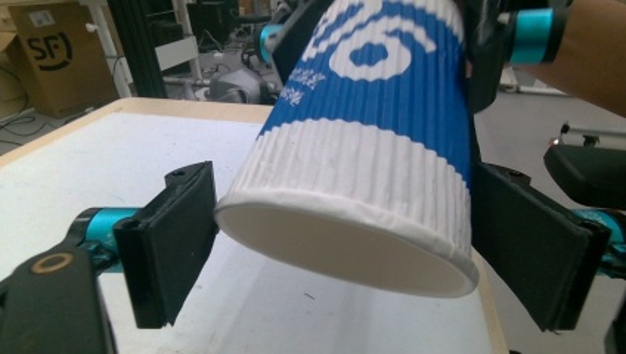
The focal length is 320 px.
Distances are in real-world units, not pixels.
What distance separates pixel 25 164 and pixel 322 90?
45.7 cm

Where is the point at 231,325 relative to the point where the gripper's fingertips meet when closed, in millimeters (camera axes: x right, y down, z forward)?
(-62, 87, 90)

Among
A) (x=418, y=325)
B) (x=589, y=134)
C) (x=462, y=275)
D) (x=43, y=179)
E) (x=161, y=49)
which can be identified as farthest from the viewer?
(x=161, y=49)

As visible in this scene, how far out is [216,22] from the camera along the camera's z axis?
339.8 centimetres

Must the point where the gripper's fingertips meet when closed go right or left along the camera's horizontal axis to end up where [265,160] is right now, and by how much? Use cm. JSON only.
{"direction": "left", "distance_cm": 2.1}

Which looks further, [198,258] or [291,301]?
[291,301]

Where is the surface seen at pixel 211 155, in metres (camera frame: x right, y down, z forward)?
(-0.123, -0.026, 0.389)

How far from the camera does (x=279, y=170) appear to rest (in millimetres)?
68

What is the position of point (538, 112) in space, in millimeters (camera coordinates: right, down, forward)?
(1571, -450, 2222)

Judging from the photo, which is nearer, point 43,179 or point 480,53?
point 480,53

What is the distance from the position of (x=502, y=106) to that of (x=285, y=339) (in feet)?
8.63

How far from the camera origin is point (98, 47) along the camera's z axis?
7.184 ft

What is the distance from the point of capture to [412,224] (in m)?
0.06

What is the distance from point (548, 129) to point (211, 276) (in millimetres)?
2385

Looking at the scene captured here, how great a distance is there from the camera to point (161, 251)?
0.230 ft

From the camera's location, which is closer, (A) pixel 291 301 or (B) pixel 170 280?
(B) pixel 170 280

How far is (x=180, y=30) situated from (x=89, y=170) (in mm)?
2553

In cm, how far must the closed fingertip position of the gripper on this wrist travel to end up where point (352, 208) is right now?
5.3

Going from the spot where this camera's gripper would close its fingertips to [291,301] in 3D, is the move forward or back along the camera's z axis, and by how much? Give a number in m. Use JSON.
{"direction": "forward", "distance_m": 0.104}

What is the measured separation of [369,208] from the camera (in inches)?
2.37

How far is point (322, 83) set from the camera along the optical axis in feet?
0.26

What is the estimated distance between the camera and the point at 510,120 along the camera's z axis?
2.14 metres

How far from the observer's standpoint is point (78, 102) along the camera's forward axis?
7.186 feet

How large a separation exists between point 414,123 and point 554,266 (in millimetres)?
43

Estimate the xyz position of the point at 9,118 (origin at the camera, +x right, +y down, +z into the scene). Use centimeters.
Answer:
(-202.0, -38.9, 211.6)

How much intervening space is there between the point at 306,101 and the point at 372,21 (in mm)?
38

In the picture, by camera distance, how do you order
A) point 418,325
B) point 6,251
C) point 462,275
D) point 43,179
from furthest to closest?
point 43,179 → point 6,251 → point 418,325 → point 462,275
